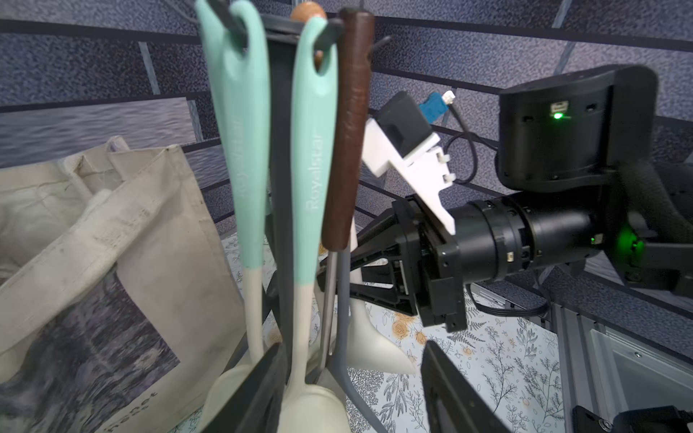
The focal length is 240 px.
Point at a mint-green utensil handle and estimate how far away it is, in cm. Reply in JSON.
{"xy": [314, 104], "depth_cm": 9.5}
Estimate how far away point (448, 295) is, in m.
0.155
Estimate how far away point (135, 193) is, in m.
0.198
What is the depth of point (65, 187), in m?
0.334
